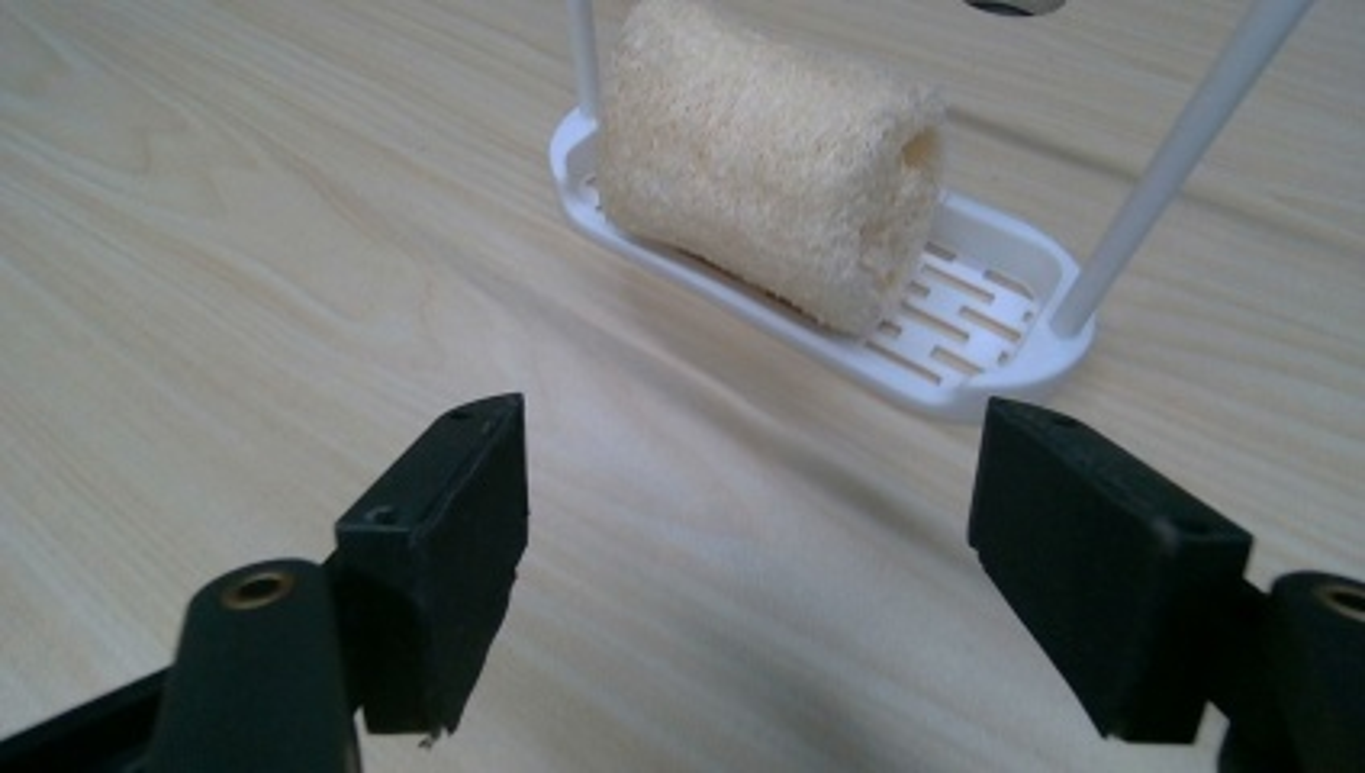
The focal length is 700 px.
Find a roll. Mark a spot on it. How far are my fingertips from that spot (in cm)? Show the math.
Where the fingertips would meet: pixel (736, 440), depth: about 11.2 cm
Roll: pixel (771, 140), depth: about 15.3 cm
Ahead = object depth - fingertip depth = 15.3 - 11.2 = 4.1 cm
Right of the fingertips: about 1.1 cm
Down from the fingertips: about -6.3 cm
Total distance = sqrt(ahead^2 + right^2 + down^2) = sqrt(4.1^2 + 1.1^2 + (-6.3)^2) = 7.6 cm
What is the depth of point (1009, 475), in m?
0.092
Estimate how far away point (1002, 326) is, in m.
0.191
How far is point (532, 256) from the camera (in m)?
0.212
